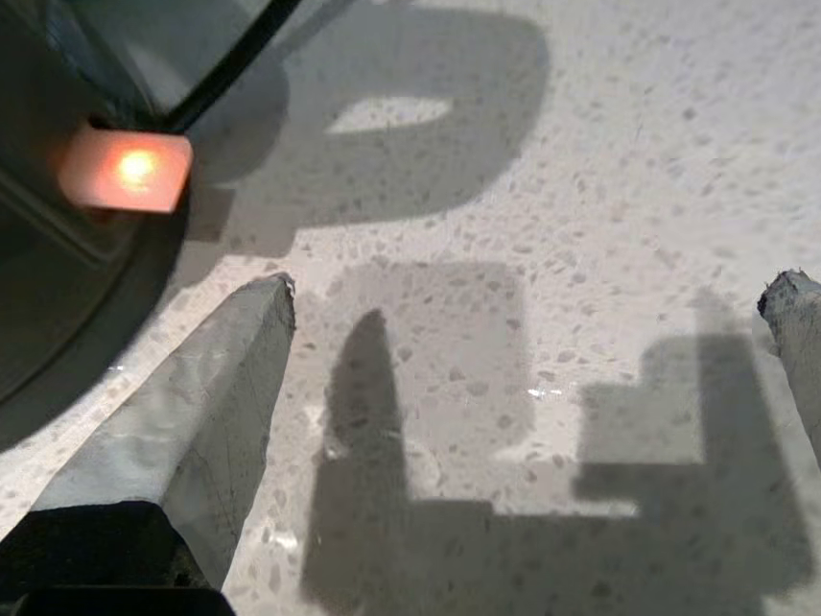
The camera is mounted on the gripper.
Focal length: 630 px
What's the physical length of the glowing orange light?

0.026 m

